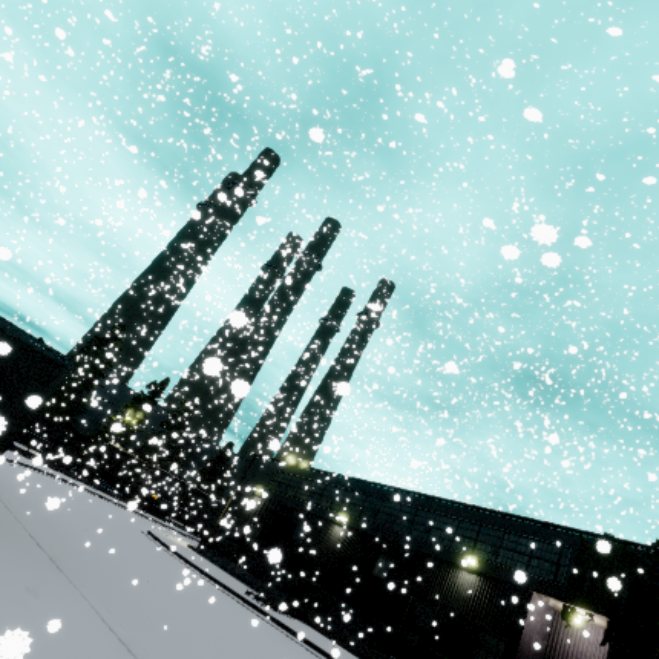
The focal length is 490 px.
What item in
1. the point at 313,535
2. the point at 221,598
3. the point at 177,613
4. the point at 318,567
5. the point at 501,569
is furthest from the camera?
the point at 313,535

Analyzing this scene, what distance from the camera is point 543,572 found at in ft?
60.2

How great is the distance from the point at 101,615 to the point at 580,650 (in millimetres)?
17560

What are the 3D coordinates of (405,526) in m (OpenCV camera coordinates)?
(3.98, 10.21, 24.49)

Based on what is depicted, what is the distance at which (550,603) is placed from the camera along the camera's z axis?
17938mm

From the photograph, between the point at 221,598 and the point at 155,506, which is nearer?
the point at 221,598

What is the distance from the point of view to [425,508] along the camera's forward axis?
79.3ft

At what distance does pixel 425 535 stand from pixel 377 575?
3.08 m

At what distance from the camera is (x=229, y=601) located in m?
21.3

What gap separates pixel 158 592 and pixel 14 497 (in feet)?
29.5

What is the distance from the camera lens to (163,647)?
9.88 metres

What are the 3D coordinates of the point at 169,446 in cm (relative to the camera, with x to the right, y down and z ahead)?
(-2245, 1710, 7171)

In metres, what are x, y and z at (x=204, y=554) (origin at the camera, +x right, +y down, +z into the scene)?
(-8.68, 16.09, 35.08)

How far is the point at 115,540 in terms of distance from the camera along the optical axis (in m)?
23.0

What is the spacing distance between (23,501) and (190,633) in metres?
12.2

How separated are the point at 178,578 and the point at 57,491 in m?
16.3

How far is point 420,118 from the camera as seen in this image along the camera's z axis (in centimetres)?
413

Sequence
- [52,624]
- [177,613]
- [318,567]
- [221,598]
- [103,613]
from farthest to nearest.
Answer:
[318,567], [221,598], [177,613], [103,613], [52,624]

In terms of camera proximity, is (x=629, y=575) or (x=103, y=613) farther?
(x=629, y=575)

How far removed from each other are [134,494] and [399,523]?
1726 inches

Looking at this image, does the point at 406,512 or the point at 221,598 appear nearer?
the point at 221,598

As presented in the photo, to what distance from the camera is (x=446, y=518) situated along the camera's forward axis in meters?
23.0

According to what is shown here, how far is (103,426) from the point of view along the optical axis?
71.8 metres
